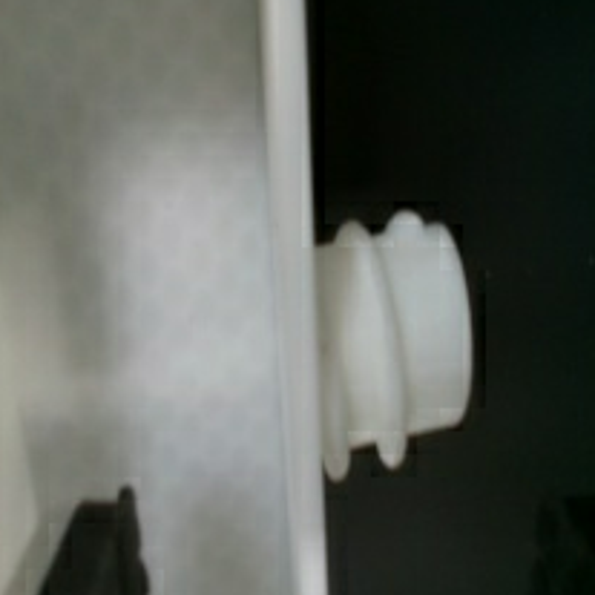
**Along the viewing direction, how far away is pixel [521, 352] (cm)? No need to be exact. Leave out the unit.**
12

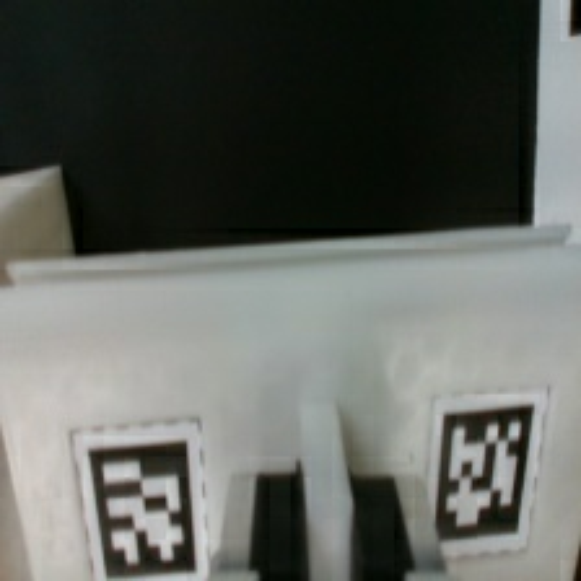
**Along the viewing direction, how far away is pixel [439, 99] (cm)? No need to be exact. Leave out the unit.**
15

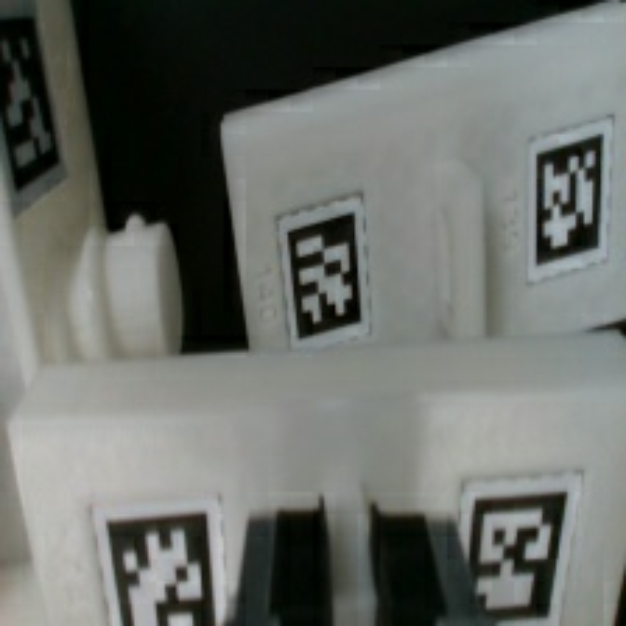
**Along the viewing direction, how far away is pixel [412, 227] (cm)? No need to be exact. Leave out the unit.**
13

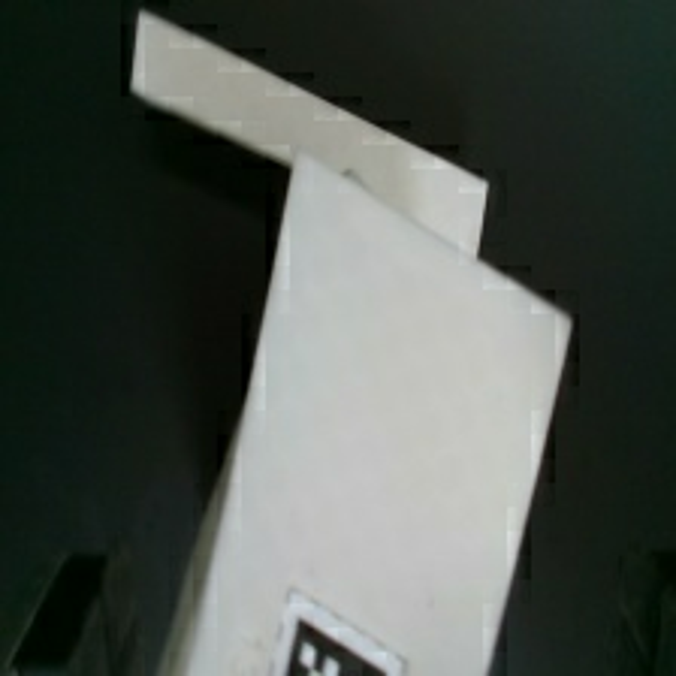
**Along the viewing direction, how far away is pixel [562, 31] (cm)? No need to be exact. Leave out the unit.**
27

